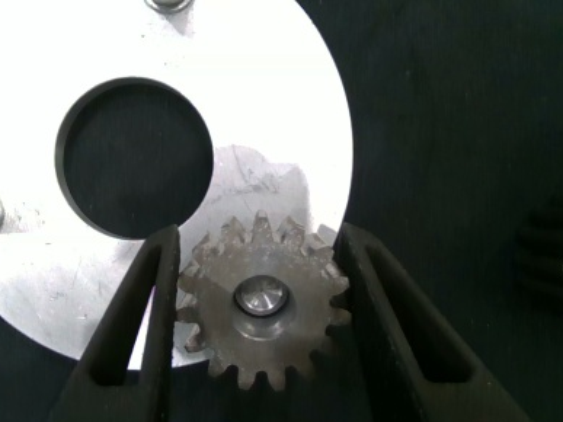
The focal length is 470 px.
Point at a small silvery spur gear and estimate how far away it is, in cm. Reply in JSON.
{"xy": [261, 281], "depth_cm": 10.9}
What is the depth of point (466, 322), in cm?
15.9
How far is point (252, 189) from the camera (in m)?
0.150
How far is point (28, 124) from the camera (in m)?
0.149
